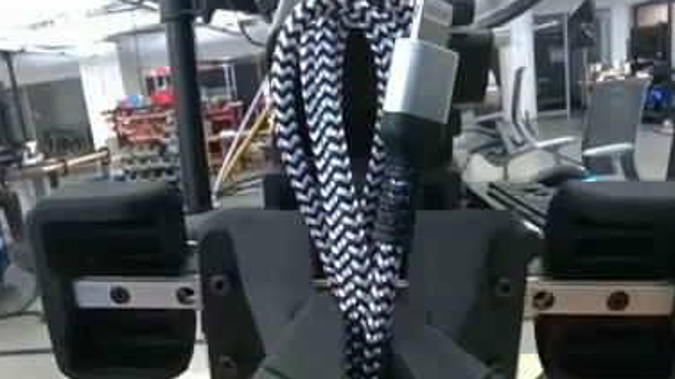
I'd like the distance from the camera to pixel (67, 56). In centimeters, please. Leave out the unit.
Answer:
440.2
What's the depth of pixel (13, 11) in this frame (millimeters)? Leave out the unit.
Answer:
4365
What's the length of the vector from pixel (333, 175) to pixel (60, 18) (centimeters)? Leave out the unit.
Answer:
497.3
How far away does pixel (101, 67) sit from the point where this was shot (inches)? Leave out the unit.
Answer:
175.5
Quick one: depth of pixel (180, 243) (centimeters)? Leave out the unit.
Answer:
17.4
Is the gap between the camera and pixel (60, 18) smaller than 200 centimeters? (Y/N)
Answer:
N
